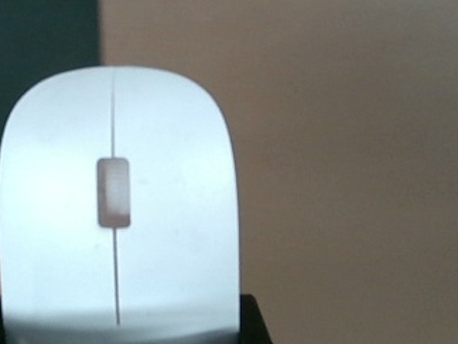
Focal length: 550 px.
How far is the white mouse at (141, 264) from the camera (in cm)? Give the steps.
Real size ≈ 5.6 cm
Opposite edges: (0, 264), (238, 264)
Size in pixels = 238 - 0 = 238 px
Depth = focal length · real size / size in pixels = 550 · 5.6 / 238 = 12.9 cm
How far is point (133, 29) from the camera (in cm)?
40.2
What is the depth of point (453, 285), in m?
0.437
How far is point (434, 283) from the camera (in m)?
0.437
